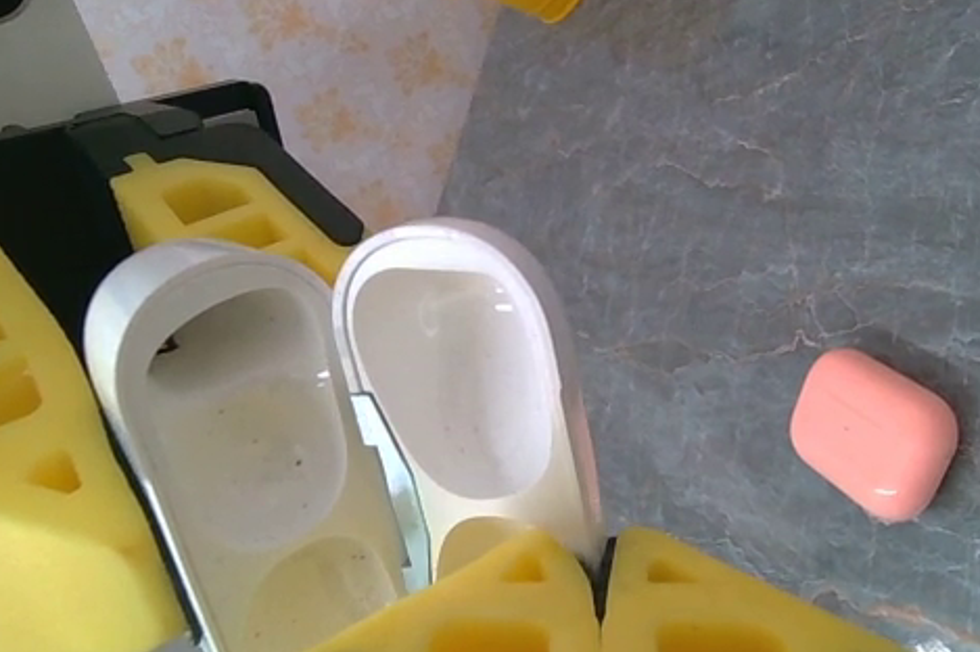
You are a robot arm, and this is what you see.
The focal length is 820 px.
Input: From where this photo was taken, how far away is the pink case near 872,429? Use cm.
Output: 26.5 cm
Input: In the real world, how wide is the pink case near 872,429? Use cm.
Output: 5.5 cm
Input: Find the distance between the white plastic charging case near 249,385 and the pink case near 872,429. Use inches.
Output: 8.8 in
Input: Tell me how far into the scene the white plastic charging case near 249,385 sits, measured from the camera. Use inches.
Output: 3.3 in
